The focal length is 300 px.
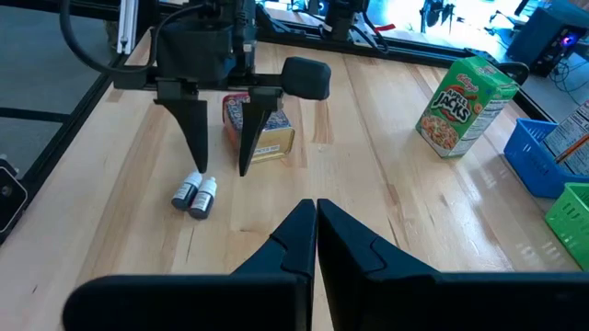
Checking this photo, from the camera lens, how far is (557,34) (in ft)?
8.621

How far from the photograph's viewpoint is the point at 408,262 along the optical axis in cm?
6.2

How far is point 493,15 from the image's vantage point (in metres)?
3.672

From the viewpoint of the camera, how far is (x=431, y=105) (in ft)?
1.431

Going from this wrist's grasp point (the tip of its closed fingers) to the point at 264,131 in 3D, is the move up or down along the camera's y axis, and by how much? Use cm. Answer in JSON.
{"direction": "up", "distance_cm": 5.4}

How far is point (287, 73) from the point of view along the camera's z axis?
242 mm

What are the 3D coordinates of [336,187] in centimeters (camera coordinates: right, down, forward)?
(5.2, 2.8, 36.0)

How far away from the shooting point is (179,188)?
0.319 metres

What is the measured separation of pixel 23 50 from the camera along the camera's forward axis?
1.611 meters

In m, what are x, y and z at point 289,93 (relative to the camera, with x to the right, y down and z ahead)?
(-0.003, -0.058, 0.247)

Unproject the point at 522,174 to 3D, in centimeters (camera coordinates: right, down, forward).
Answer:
(33.0, 1.5, 42.7)

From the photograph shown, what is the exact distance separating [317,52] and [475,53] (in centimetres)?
38.0

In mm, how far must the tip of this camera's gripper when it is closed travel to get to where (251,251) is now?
194

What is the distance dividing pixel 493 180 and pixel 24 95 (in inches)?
72.06

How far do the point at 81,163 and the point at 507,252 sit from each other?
48.1 cm

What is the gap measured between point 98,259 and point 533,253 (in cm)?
45.3

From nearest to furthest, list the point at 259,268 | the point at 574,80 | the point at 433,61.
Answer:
the point at 259,268, the point at 433,61, the point at 574,80

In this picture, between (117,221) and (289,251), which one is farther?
(117,221)

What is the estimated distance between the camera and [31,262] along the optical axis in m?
0.243

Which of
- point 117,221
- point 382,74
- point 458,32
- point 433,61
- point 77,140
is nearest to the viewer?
point 117,221

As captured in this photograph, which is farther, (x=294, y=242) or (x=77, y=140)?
(x=77, y=140)

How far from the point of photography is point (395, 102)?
1.696 ft

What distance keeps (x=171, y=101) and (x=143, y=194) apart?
110 mm

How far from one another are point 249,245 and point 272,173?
9.8 cm

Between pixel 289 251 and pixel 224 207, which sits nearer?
pixel 289 251

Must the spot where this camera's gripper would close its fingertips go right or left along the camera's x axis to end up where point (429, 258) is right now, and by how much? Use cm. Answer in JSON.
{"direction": "right", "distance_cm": 13.3}

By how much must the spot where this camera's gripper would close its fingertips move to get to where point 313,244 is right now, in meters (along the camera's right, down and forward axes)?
(-0.005, 0.002, -0.034)
